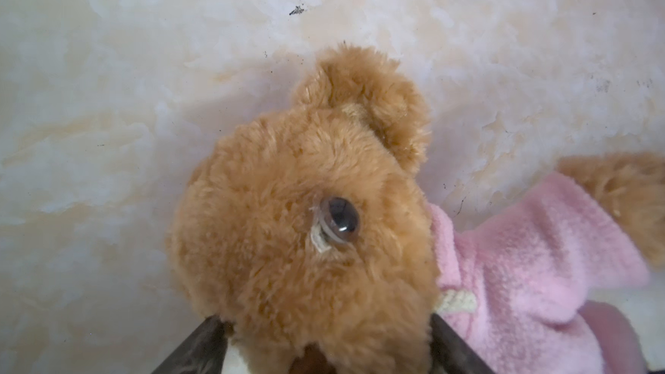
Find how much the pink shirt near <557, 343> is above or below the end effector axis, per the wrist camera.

Down: 0.5 cm

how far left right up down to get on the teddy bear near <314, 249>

Left: 0.1 cm and up: 3.7 cm

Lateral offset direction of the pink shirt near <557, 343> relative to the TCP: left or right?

Right

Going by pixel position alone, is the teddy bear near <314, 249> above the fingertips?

Yes

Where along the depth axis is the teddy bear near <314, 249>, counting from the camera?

7.7 cm

